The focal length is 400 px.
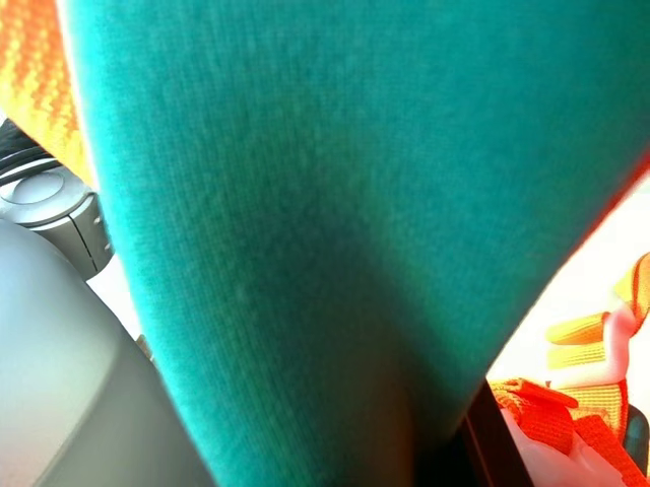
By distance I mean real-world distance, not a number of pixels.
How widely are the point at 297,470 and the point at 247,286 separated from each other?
0.092 ft

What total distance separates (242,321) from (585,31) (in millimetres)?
55

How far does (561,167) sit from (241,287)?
45 mm

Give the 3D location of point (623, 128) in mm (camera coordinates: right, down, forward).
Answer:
(42, -16, 54)

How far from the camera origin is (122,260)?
0.05m

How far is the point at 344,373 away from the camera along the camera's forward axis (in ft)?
0.18

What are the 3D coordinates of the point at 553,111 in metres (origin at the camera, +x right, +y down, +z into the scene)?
(0.030, -0.017, 0.051)

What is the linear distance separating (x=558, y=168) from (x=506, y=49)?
0.058 feet

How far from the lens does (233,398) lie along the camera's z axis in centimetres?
5.3

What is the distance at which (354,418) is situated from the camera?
0.06 m

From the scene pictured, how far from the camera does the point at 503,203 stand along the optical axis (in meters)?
0.05

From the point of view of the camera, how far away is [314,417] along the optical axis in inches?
2.19

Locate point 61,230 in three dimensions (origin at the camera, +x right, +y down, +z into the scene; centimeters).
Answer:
(-15.0, -0.7, 23.0)

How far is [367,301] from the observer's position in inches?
2.18

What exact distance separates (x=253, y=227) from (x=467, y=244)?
0.03m

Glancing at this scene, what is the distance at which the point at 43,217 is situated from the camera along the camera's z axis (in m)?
0.23

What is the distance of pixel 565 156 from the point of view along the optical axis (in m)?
0.05
